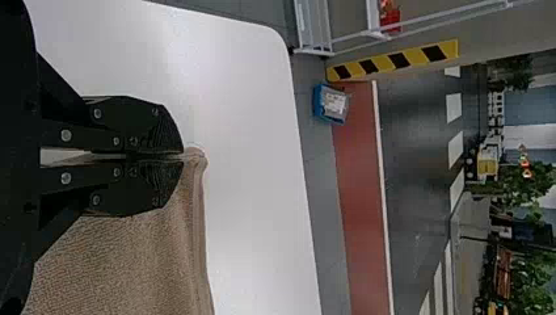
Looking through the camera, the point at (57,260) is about 0.17 meters away.
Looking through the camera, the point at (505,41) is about 1.41 meters away.
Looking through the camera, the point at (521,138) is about 10.31 meters away.
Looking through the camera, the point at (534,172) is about 7.24 meters away.
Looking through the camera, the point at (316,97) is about 1.86 meters away.
